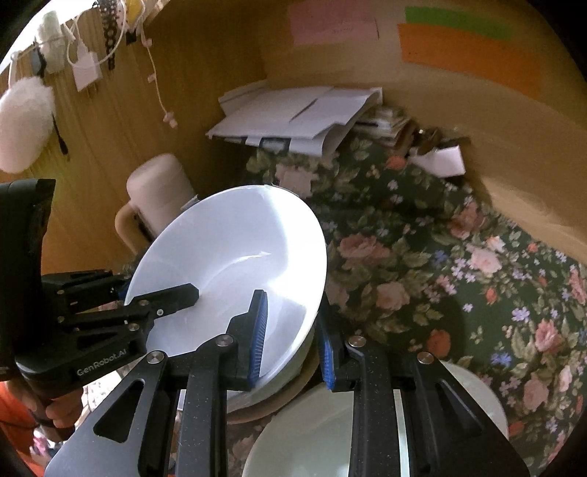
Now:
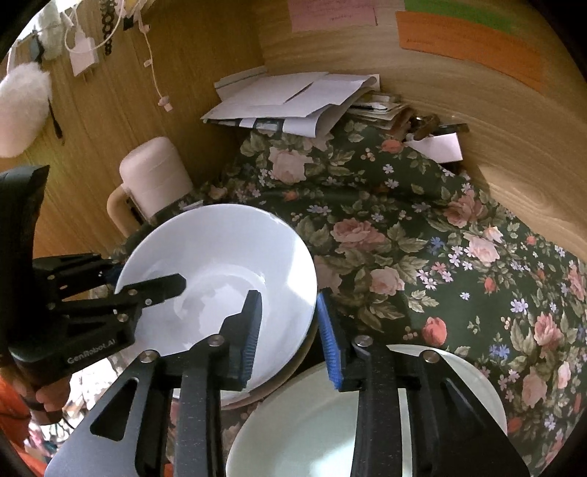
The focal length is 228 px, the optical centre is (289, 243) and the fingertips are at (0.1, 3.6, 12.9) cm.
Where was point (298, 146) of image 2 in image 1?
[304, 164]
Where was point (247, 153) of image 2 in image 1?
[253, 170]
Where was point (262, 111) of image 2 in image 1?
[268, 129]
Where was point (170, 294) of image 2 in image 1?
[182, 305]
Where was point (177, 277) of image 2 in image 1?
[189, 286]
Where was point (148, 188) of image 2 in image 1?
[155, 205]
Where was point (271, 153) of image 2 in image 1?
[277, 170]
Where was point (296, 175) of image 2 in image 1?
[303, 191]
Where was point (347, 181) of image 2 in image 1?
[352, 197]
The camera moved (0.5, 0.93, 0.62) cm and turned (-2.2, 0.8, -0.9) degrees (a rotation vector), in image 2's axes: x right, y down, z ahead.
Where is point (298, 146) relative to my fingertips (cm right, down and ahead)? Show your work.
Match in image 1: (304, 164)
Lens distortion: small
With the camera's turn undone = (304, 164) rotated by (2.2, -0.8, 0.9) degrees = (302, 154)
Parallax in y = 154 - 146 = 8 px, too small to triangulate
Depth by eye ≈ 24.2 cm
Right of the camera ≈ 1.0 cm
Down from the camera ≈ -10.9 cm
From the fingertips = (right, down, depth) - fingertips = (1.0, -10.9, 24.2) - (0.1, 3.6, 12.9) = (0.9, -14.5, 11.3) cm
Between the fingers? no
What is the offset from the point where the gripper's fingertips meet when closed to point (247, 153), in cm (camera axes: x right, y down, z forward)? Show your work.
Match in image 1: (253, 170)
Lens distortion: small
With the camera's turn undone = (253, 170) rotated by (2.2, -0.8, 0.9) degrees = (250, 159)
Parallax in y = 159 - 153 = 6 px, too small to triangulate
Depth by eye ≈ 28.1 cm
Right of the camera ≈ -5.6 cm
Down from the camera ≈ -11.8 cm
From the fingertips = (right, down, depth) - fingertips = (-5.6, -11.8, 28.1) - (0.1, 3.6, 12.9) = (-5.7, -15.4, 15.2) cm
Between the fingers? no
